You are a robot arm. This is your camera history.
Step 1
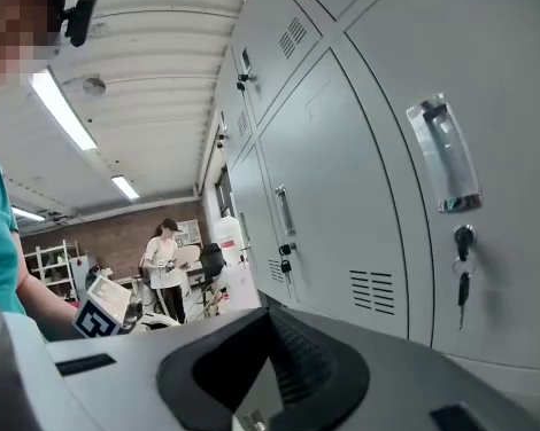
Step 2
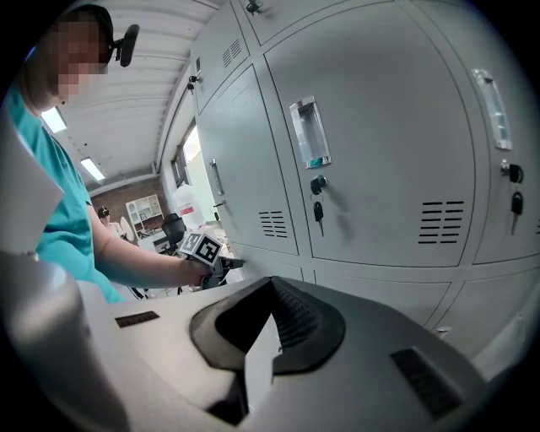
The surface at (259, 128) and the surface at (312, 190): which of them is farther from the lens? My answer is the surface at (259, 128).
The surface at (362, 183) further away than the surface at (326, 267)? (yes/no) no
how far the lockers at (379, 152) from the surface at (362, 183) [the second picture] Just about 4.5 cm.
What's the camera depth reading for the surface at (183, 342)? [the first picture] 5.4 cm or so.
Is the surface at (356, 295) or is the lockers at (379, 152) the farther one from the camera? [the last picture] The surface at (356, 295) is deeper.
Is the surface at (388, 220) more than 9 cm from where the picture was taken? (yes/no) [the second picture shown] yes
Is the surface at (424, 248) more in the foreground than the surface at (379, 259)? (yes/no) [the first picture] yes
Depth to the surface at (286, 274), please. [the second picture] Around 30.7 cm.
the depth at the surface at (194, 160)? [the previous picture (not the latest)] The camera is 343.2 cm from the surface at (194, 160).
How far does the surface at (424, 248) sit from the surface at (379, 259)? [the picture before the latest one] approx 5.9 cm
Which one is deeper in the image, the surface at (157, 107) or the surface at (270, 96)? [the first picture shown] The surface at (157, 107), I'd say.
